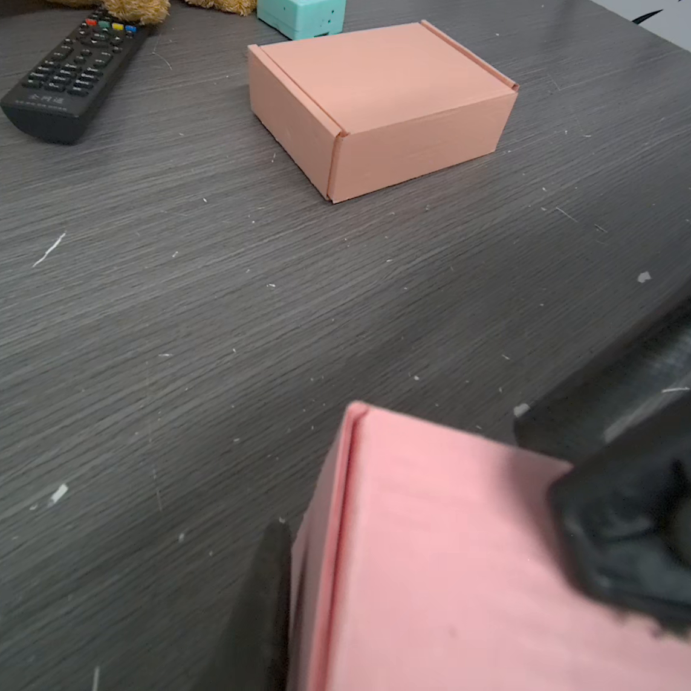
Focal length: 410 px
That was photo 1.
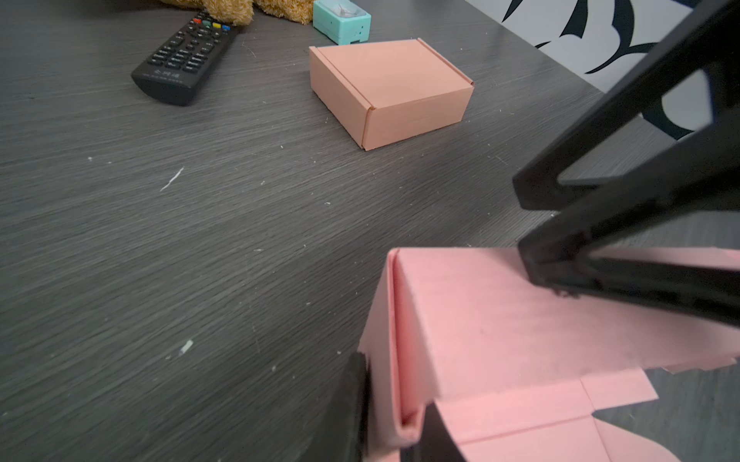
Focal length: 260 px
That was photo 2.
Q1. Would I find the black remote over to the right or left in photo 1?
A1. left

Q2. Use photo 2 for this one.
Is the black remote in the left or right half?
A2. left

